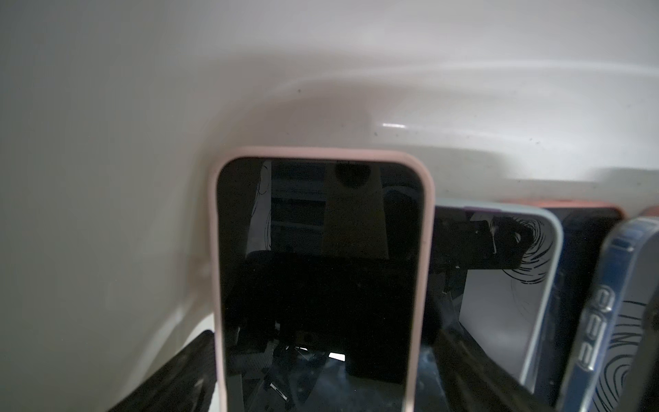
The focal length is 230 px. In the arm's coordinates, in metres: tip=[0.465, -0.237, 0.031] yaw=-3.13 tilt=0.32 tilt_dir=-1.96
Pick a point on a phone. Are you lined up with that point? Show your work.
Phone: pixel (596, 374)
Spot straight below the gripper: (327, 338)
Offset right in the picture ≈ 0.128 m
Offset up in the picture ≈ -0.025 m
Picture right, in the arm's axes = (cos(yaw), sin(yaw)) = (cos(-3.13), sin(-3.13)) = (-1.000, -0.012)
Picture up, in the arm's axes = (-sin(yaw), cos(yaw)) = (0.012, -1.000)
Move = offset right × picture right + offset up × picture up = 0.128 × (-1.000, -0.012) + (-0.025) × (0.012, -1.000) = (-0.128, 0.023) m
Target = tip + move = (0.465, -0.237) + (-0.128, 0.023) = (0.337, -0.214) m
Length of the move = √((-0.128)² + 0.023²) = 0.130 m
Lined up (within 0.02 m)? 0.130 ≥ 0.02, so no
